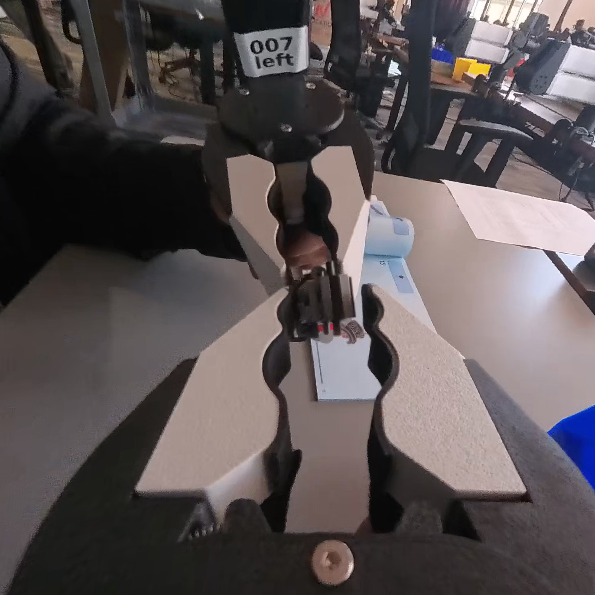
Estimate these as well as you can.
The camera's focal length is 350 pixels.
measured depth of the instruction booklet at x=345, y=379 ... 27.3 centimeters
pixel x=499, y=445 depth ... 6.6 centimeters
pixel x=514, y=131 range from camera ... 107.7 centimeters
